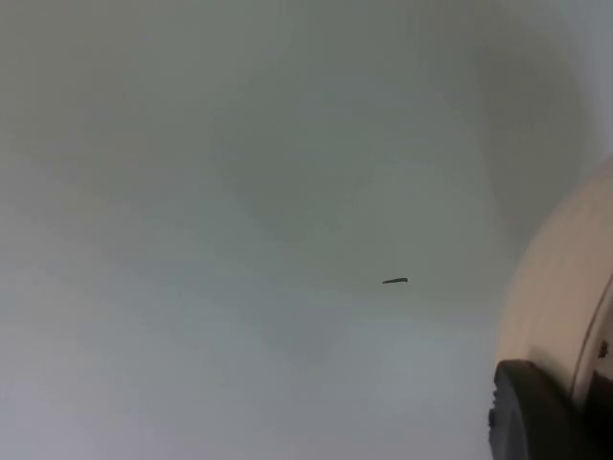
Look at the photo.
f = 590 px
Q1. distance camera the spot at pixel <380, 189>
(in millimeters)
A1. 239 mm.

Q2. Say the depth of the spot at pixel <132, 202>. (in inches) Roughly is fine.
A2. 9 in.

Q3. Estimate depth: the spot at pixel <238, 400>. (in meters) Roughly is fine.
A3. 0.25 m.

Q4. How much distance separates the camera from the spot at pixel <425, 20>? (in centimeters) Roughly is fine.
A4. 23 cm.

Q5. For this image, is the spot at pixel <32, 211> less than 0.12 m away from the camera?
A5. No.

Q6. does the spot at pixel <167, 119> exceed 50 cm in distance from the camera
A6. No.

